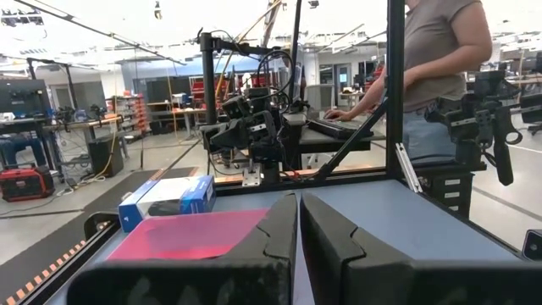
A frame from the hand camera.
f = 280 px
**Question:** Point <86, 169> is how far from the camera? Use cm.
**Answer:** 331.9 cm

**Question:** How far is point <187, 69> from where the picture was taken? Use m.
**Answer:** 4.655 m

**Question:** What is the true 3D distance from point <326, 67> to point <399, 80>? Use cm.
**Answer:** 389.8 cm

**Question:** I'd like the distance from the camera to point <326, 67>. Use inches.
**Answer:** 172.1 in

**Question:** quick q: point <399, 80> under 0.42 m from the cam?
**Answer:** No

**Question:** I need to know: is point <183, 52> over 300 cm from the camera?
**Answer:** Yes

